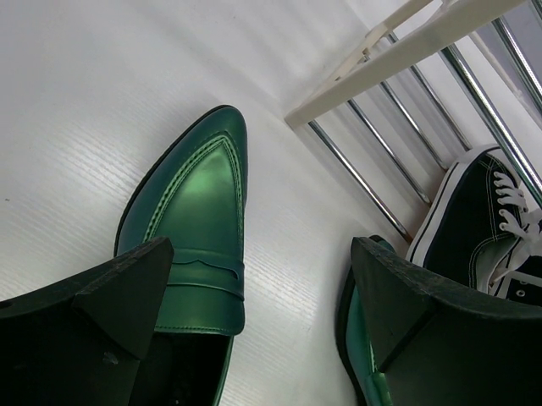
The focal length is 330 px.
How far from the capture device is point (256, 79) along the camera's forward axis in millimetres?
353

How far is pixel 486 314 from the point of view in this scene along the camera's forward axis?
62 millimetres

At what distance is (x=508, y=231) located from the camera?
350mm

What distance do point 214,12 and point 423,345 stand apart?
1.187 ft

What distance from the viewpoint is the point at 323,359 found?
364 mm

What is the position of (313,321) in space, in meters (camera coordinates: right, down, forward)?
(0.044, 0.125, 0.363)

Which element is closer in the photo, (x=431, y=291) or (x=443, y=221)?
(x=431, y=291)

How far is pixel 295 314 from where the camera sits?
354 millimetres

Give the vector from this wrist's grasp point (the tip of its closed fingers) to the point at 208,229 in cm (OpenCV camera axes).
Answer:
(-4.5, 0.1, 11.1)

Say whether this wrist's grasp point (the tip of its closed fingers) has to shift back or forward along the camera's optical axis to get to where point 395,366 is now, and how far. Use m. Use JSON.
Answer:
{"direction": "back", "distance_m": 0.049}

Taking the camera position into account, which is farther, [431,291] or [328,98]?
[328,98]

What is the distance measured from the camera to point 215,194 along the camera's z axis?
27.3 centimetres

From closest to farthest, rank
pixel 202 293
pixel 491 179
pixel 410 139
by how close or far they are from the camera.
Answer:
pixel 202 293 → pixel 491 179 → pixel 410 139

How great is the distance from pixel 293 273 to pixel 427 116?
29.5 centimetres

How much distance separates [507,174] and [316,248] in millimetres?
258

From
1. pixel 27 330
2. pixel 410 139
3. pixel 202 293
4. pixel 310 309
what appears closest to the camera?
pixel 27 330

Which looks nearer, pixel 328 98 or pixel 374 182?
pixel 328 98

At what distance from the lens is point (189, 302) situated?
0.739 feet

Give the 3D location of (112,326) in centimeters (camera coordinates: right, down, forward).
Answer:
(-4.8, 3.5, 9.8)

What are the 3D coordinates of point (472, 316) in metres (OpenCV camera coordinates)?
(0.037, 0.020, 0.061)

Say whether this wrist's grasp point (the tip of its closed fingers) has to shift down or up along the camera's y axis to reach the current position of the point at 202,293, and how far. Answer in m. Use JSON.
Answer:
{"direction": "down", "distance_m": 0.044}

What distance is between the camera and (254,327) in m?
0.33

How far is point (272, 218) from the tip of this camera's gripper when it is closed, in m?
0.20

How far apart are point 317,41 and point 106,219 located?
0.996ft

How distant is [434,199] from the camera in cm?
40.7

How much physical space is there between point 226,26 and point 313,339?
13.64 inches

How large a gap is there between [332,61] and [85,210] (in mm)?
315
